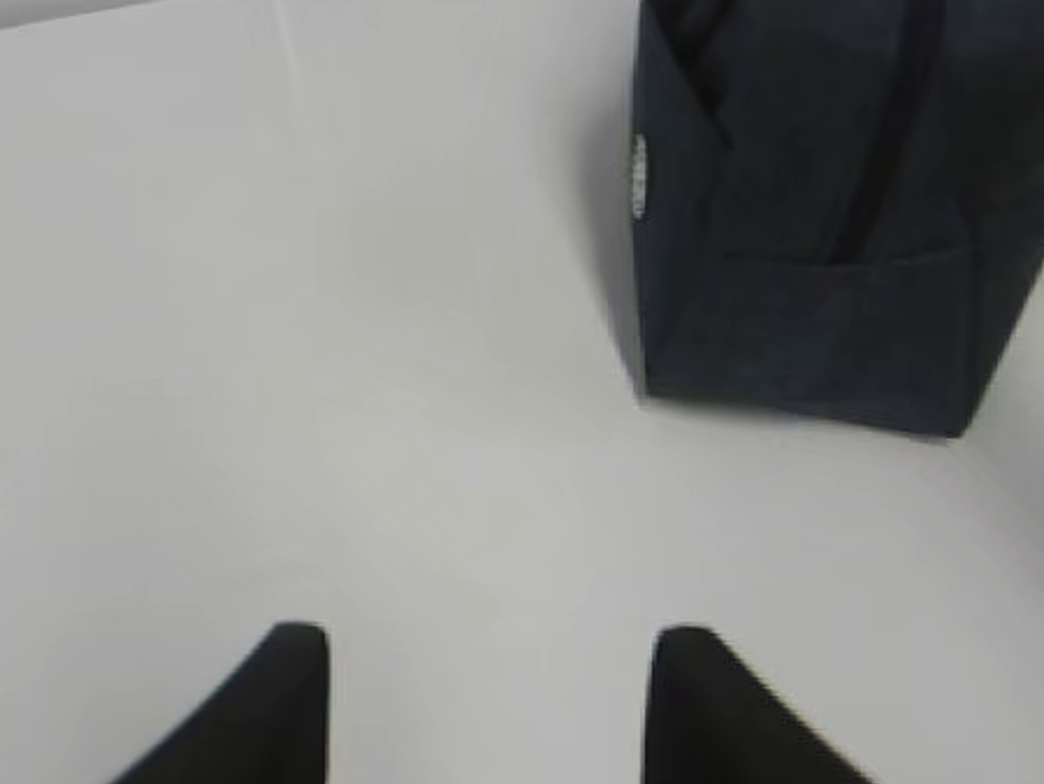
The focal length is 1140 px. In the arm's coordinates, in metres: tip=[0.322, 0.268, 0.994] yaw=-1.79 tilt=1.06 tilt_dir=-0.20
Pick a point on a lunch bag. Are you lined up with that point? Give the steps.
Lunch bag: at (875, 154)
Spot straight below the gripper: below the picture
Error right in the picture: about 0.124 m
Error up in the picture: about 0.240 m
Picture right, in the arm's axes = (cos(yaw), sin(yaw)) = (cos(-1.79), sin(-1.79)) = (-0.217, -0.976)
Picture up, in the arm's axes = (-sin(yaw), cos(yaw)) = (0.976, -0.217)
Move = error right * picture right + error up * picture up = 0.124 * (-0.217, -0.976) + 0.240 * (0.976, -0.217) = (0.207, -0.173) m
Target = tip + move = (0.322, 0.268) + (0.207, -0.173) = (0.529, 0.095) m
Length of the move = sqrt(0.207^2 + (-0.173)^2) = 0.270 m
Lined up (within 0.02 m)? 0.270 >= 0.02, so no
